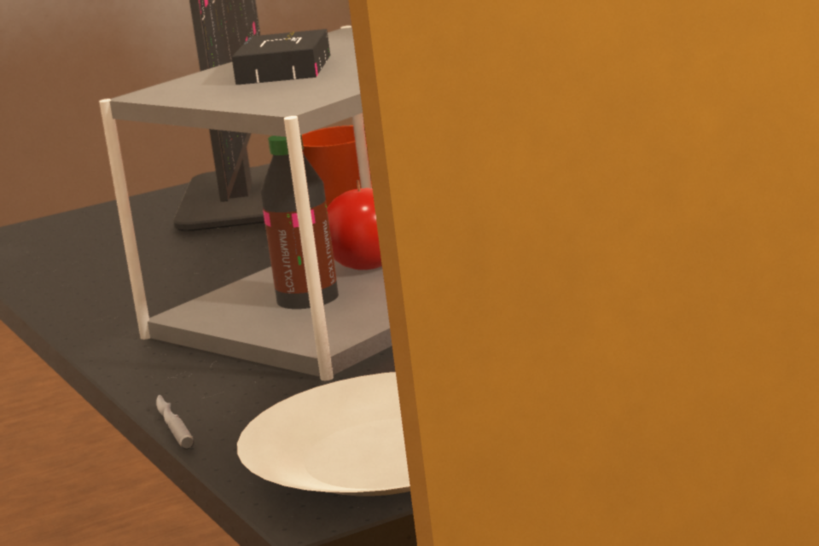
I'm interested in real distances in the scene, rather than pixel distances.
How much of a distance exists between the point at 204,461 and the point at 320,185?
335 mm

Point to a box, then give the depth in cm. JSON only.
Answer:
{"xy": [281, 56], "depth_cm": 151.4}

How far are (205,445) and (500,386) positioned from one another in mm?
495

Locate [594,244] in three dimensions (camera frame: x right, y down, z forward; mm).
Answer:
(95, -15, 901)

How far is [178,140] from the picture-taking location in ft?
15.785

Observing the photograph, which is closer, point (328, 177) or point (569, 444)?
point (569, 444)

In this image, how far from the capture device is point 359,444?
4.263 ft

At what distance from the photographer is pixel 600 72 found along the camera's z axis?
0.879 metres

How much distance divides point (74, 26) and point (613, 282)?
157.18 inches

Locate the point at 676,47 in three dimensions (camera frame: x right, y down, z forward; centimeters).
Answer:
(13.6, -11.5, 89.7)

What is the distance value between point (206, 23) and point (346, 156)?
0.644 ft

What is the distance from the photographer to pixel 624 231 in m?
0.908

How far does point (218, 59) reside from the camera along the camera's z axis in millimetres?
1780

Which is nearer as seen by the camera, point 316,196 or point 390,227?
point 390,227

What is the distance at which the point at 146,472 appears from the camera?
326.3 centimetres

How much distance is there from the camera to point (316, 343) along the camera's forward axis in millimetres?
1433

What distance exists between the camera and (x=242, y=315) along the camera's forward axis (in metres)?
1.574

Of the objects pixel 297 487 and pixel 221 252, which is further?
pixel 221 252
